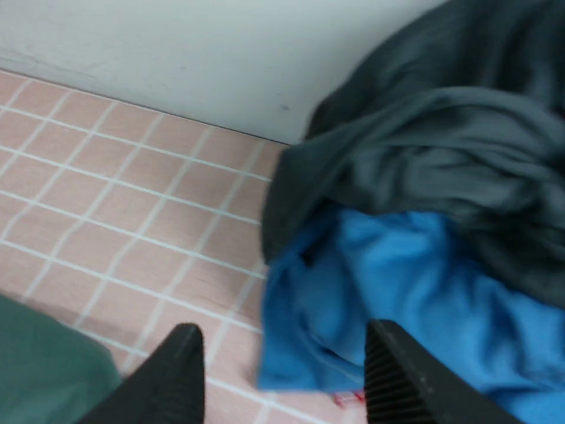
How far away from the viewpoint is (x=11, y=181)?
40.1cm

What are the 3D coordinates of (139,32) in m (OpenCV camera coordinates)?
(-0.101, -0.127, 0.378)

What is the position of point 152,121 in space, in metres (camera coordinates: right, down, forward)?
(-0.105, -0.074, 0.430)

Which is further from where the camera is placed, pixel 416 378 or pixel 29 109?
pixel 29 109

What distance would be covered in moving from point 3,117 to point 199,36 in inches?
8.00

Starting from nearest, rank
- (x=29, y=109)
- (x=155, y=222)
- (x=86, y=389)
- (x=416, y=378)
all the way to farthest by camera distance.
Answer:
(x=416, y=378), (x=86, y=389), (x=155, y=222), (x=29, y=109)

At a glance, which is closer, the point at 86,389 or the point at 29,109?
the point at 86,389

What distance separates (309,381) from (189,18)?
23.8 centimetres

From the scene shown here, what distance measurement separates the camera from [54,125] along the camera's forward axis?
0.44 meters

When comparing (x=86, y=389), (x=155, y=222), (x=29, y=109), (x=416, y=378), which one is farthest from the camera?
(x=29, y=109)

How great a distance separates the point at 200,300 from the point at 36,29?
0.850 feet

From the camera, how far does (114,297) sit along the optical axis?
33.9 centimetres

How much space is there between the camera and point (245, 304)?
1.079 feet

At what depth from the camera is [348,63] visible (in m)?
0.34

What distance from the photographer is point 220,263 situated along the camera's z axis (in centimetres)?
34.8

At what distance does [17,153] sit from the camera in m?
0.42

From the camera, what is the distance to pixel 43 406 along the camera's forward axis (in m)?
0.29

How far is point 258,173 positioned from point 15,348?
0.639 ft

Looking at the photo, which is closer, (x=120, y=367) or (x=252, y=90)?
(x=120, y=367)

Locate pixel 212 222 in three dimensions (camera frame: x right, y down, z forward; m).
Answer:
(-0.049, 0.007, 0.366)

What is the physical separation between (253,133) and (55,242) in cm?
16.8

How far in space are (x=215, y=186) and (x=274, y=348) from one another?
13.2cm

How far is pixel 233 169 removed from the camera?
39.1 centimetres
